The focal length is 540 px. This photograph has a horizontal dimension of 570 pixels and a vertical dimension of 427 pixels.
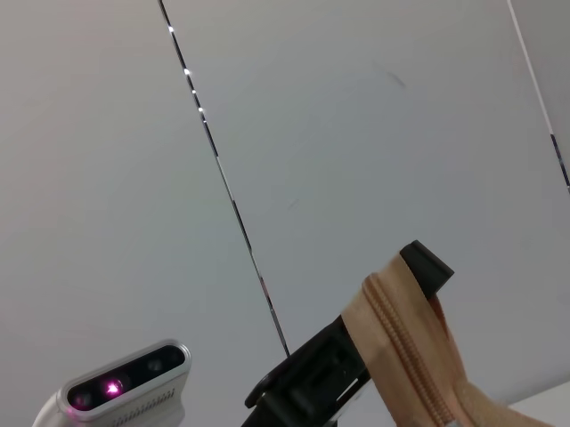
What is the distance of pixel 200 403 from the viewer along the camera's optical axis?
0.654 meters

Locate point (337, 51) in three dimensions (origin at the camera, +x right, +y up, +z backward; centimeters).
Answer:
(5.5, 19.2, -63.5)

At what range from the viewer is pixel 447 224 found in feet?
2.172

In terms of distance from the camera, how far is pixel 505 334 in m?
0.678

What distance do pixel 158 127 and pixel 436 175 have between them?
33.6 cm

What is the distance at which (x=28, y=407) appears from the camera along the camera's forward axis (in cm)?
63.8

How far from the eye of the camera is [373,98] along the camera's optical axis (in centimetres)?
64.3

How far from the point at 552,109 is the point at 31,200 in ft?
2.028

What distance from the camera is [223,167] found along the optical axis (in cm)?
63.4

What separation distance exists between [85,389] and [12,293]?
15.45 inches

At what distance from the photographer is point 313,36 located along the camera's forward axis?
2.073ft

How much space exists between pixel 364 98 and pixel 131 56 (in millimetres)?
273

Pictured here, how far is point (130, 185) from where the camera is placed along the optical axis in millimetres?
627

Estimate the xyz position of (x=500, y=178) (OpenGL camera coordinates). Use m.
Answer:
(0.255, 0.044, -0.663)

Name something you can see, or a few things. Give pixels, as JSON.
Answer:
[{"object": "tan zipper strip", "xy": [406, 342]}]
